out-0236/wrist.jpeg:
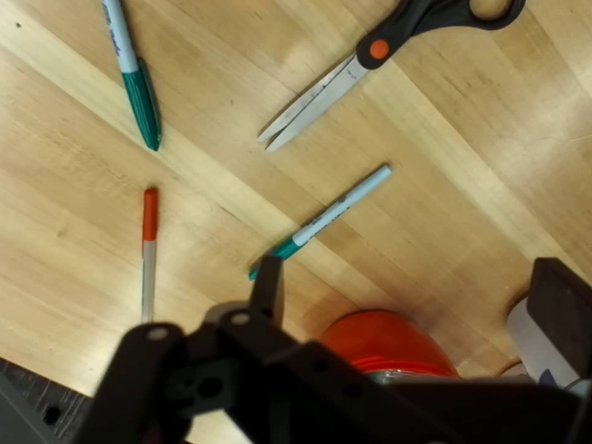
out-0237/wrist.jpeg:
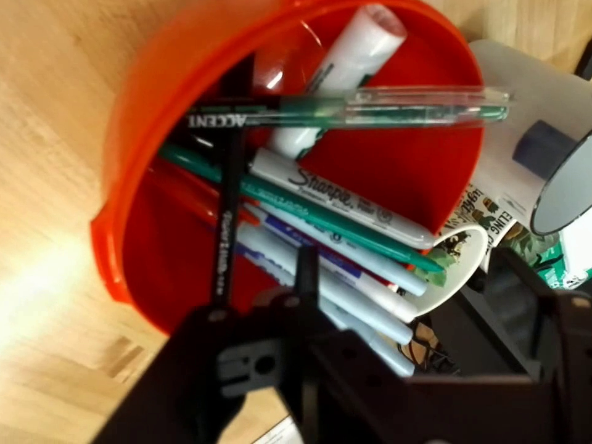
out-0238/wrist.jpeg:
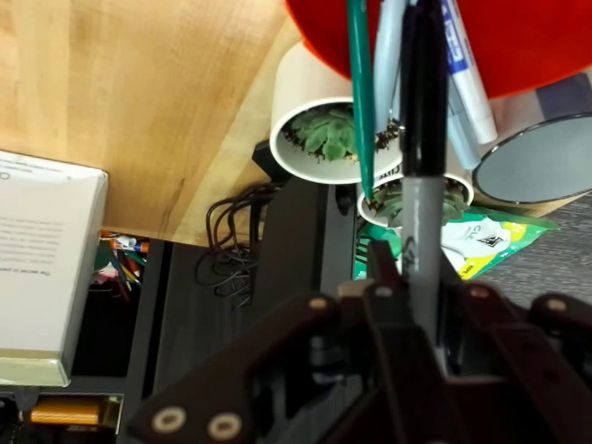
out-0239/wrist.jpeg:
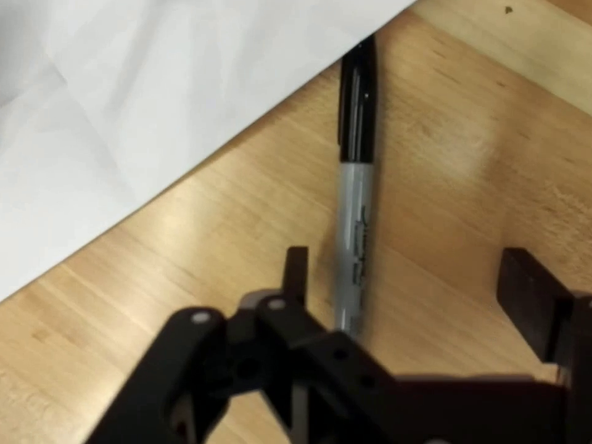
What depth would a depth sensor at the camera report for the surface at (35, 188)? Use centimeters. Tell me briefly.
The surface at (35, 188) sits 20.2 cm from the camera.
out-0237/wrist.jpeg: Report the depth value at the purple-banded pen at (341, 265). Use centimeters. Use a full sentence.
From the lens, the purple-banded pen at (341, 265) is about 16.9 cm away.
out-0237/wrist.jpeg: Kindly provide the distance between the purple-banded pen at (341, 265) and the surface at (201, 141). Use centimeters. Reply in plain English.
Straight-line distance, the purple-banded pen at (341, 265) to the surface at (201, 141): 6.8 cm.
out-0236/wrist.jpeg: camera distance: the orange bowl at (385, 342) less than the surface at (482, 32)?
No
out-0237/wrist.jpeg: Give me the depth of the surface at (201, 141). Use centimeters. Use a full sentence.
Relative to the camera, the surface at (201, 141) sits at a depth of 16.4 cm.
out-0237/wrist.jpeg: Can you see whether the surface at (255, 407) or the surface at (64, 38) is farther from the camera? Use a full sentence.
Comparing how far the surface at (255, 407) and the surface at (64, 38) are from the camera, the farther is the surface at (255, 407).
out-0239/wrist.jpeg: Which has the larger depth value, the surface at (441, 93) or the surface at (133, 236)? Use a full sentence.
Of the pair the surface at (441, 93) and the surface at (133, 236), the one farther out is the surface at (133, 236).
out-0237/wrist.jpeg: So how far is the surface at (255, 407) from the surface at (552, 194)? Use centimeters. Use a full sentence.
The surface at (552, 194) lies at a distance from the surface at (255, 407) of about 30.9 cm.
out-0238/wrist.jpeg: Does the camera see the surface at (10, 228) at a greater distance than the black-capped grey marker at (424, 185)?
Yes
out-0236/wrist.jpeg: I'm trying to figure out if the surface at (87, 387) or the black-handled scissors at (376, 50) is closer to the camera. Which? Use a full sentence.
Of the surface at (87, 387) and the black-handled scissors at (376, 50), nearest the camera position is the black-handled scissors at (376, 50).
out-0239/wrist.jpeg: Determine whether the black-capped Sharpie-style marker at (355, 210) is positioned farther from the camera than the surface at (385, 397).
Yes
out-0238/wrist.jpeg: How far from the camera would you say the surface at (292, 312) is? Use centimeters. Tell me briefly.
The surface at (292, 312) is at a depth of 11.5 cm.
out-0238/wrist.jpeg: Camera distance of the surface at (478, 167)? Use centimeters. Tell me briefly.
The surface at (478, 167) sits 20.3 cm from the camera.
